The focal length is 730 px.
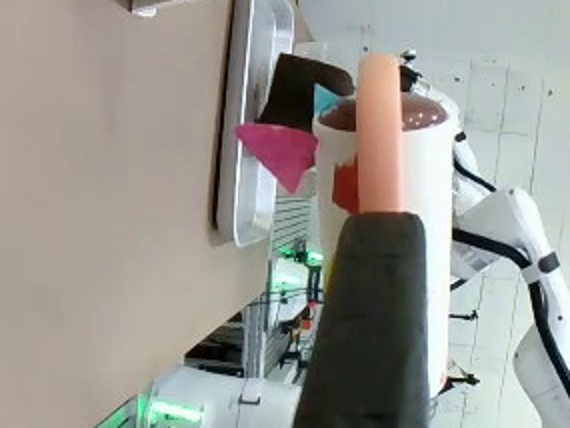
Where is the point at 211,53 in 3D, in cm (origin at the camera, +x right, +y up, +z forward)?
(-8.2, 18.0, 79.6)

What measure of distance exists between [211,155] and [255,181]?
0.256 m

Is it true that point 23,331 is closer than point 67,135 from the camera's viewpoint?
Yes

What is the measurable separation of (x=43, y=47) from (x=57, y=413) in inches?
9.77

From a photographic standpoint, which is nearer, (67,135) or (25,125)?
(25,125)

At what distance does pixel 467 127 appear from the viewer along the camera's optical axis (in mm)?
4039

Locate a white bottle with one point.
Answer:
(425,231)

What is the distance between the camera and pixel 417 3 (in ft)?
13.346

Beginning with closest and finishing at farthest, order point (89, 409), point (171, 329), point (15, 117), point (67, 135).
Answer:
1. point (15, 117)
2. point (67, 135)
3. point (89, 409)
4. point (171, 329)

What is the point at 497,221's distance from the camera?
3.699 feet

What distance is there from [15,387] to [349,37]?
12.856 ft

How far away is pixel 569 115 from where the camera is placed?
12.913 feet

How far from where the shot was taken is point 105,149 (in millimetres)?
537

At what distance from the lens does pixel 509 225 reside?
1.111m

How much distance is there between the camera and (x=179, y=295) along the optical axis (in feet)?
2.531

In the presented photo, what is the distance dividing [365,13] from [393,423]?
4229 mm

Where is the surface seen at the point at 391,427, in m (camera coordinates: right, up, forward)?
(0.013, -0.026, 0.087)

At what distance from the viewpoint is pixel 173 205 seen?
0.716 meters
